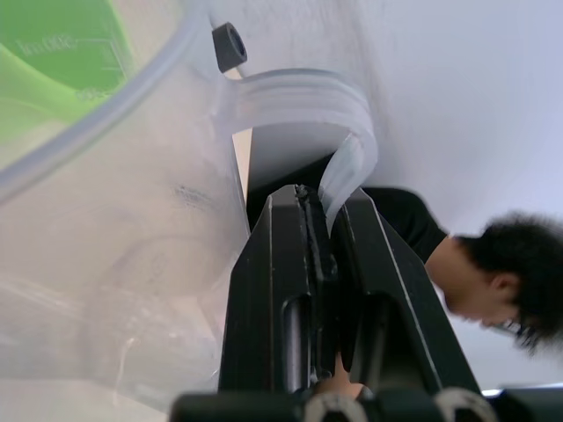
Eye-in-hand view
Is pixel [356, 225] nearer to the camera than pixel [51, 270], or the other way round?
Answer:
Pixel [356, 225].
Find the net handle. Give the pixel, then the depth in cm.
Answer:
Not found.
